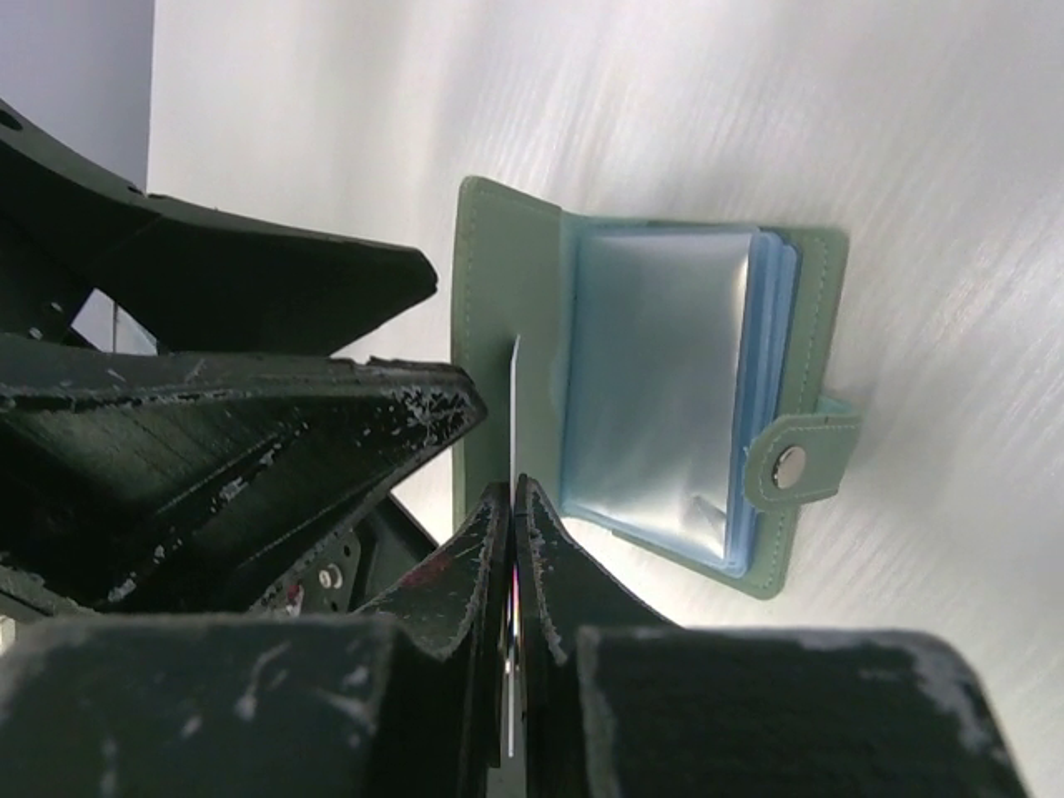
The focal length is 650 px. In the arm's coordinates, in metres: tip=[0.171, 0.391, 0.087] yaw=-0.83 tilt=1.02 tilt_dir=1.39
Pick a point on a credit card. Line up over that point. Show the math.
Credit card: pixel (512, 433)
Going straight down, the gripper lands at: (633, 462)
Gap right in the image ≈ -0.013 m
Gap up in the image ≈ 0.011 m
Image right, in the arm's axes = (cos(yaw), sin(yaw)) = (cos(-0.83), sin(-0.83)) = (0.675, -0.738)
Image up, in the arm's axes = (-sin(yaw), cos(yaw)) = (0.738, 0.675)
Move = gap right * image right + gap up * image up = -0.013 * (0.675, -0.738) + 0.011 * (0.738, 0.675) = (-0.001, 0.017) m
New position = tip + move = (0.171, 0.391) + (-0.001, 0.017) = (0.170, 0.408) m
Distance to move = sqrt((-0.001)^2 + 0.017^2) = 0.017 m
Lined up before the move (within 0.02 m)? 0.017 < 0.02, so yes
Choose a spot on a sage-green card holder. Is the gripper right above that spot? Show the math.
Sage-green card holder: pixel (665, 414)
Going straight down, the gripper lands at: (633, 462)
Gap right in the image ≈ 0.010 m
Gap up in the image ≈ 0.015 m
Image right, in the arm's axes = (cos(yaw), sin(yaw)) = (cos(-0.83), sin(-0.83)) = (0.675, -0.738)
Image up, in the arm's axes = (-sin(yaw), cos(yaw)) = (0.738, 0.675)
Move = gap right * image right + gap up * image up = 0.010 * (0.675, -0.738) + 0.015 * (0.738, 0.675) = (0.018, 0.003) m
New position = tip + move = (0.171, 0.391) + (0.018, 0.003) = (0.189, 0.394) m
Distance to move = sqrt(0.018^2 + 0.003^2) = 0.018 m
Lined up (within 0.02 m)? 0.018 < 0.02, so yes
